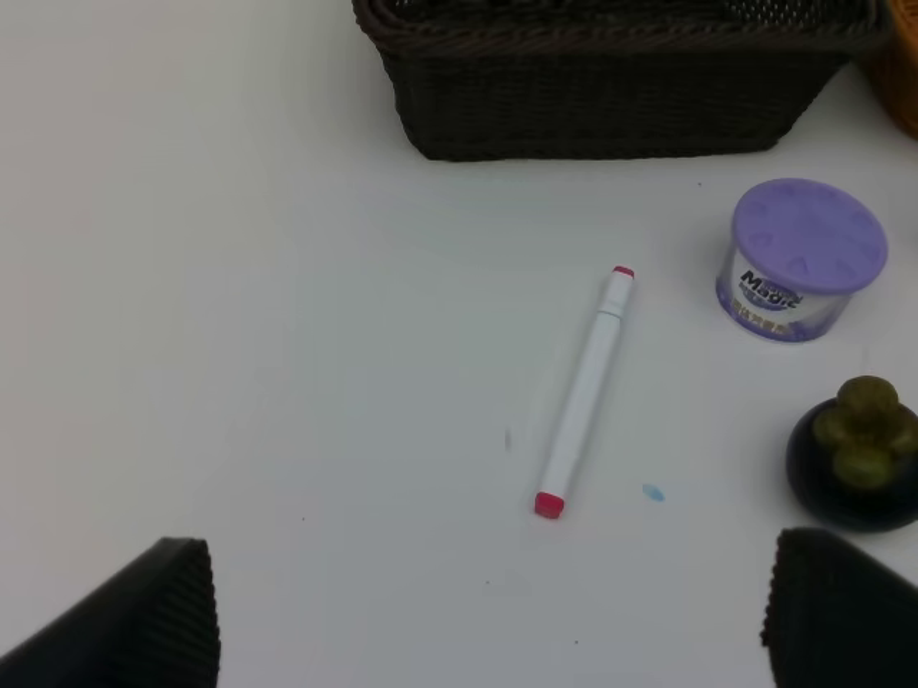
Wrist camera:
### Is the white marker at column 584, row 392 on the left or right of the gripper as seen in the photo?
right

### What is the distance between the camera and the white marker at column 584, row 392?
21.5in

